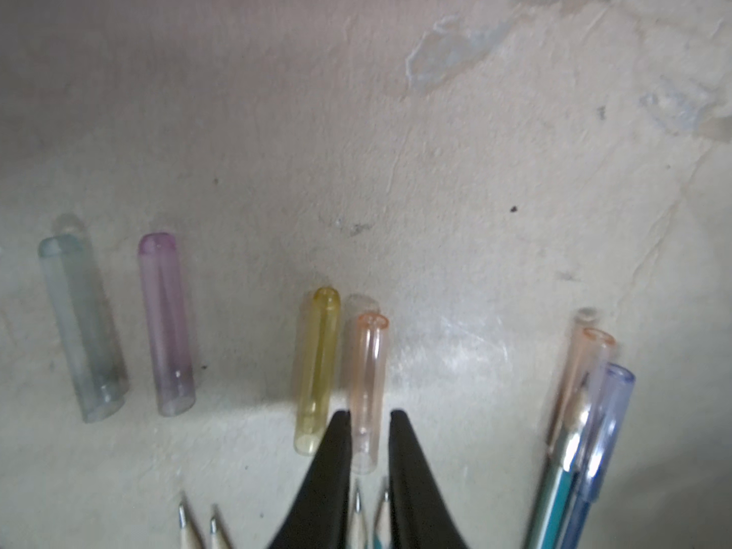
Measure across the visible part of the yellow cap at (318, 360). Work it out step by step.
True span ≈ 5.3 cm
Edge pixels: (310, 455), (325, 287)
Apparent span = √((325 − 310)² + (455 − 287)²) = 169 px
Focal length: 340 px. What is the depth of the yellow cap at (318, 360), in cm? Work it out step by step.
Distance from the camera = focal length × true span ÷ apparent span = 340 × 5.3 ÷ 169 = 10.7 cm
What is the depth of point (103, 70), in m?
0.09
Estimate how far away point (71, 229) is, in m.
0.09
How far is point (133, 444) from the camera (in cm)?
10.5
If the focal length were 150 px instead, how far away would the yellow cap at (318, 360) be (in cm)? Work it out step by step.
Distance from the camera = focal length × true span ÷ apparent span = 150 × 5.3 ÷ 169 = 4.7 cm
